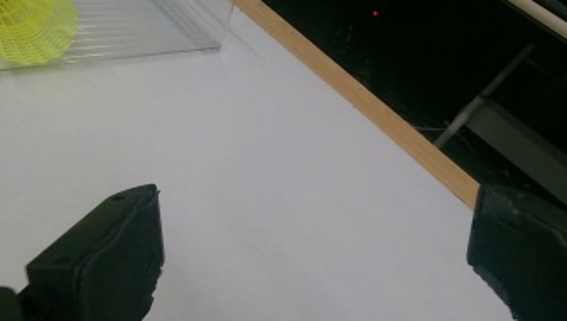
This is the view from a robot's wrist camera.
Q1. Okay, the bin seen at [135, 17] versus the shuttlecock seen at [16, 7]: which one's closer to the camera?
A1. I'd say the shuttlecock.

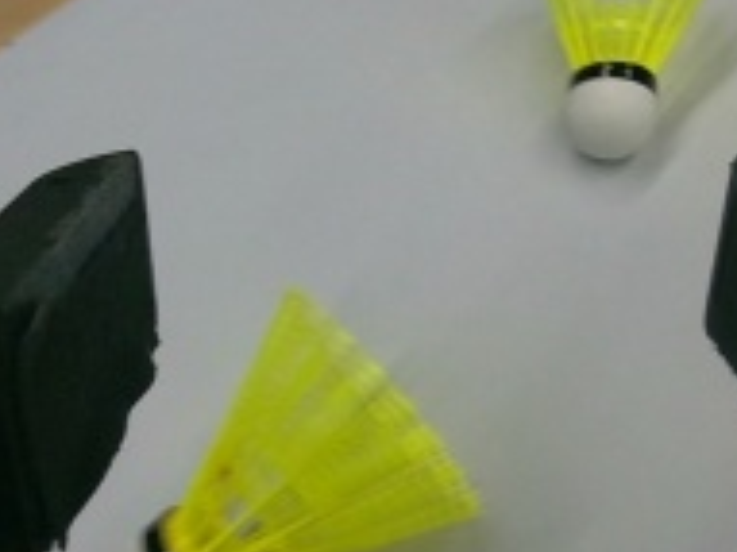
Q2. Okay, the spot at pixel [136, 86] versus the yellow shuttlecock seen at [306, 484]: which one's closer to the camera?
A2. I'd say the yellow shuttlecock seen at [306, 484].

